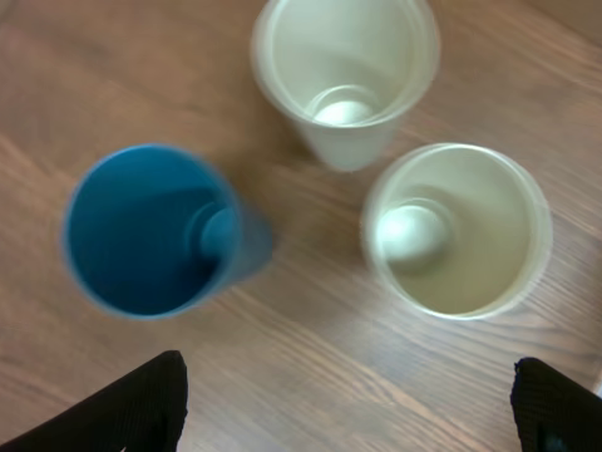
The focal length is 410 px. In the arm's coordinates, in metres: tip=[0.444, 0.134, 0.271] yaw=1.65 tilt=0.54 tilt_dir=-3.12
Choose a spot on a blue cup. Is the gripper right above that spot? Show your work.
Blue cup: at (167, 239)
Going straight down, the gripper lands at: (341, 289)
Error right in the picture ≈ -0.136 m
Error up in the picture ≈ 0.041 m
Picture right, in the arm's axes = (cos(yaw), sin(yaw)) = (cos(1.65), sin(1.65)) = (-0.079, 0.997)
Picture up, in the arm's axes = (-sin(yaw), cos(yaw)) = (-0.997, -0.079)
Move = error right × picture right + error up × picture up = -0.136 × (-0.079, 0.997) + 0.041 × (-0.997, -0.079) = (-0.030, -0.139) m
Goal = tip + move = (0.444, 0.134) + (-0.030, -0.139) = (0.414, -0.005) m
Length of the move = √((-0.030)² + (-0.139)²) = 0.142 m
Lined up (within 0.02 m)? 0.142 ≥ 0.02, so no
